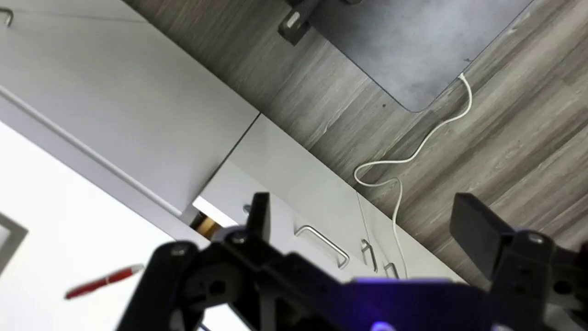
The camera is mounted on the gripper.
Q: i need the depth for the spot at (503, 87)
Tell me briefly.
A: Looks like 118.2 cm.
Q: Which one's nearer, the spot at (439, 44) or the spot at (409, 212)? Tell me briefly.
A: It's the spot at (439, 44).
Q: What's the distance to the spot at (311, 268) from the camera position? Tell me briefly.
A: Close to 9.2 cm.
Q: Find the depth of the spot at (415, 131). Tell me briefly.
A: The spot at (415, 131) sits about 125.3 cm away.
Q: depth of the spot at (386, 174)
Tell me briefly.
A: That's 132.2 cm.
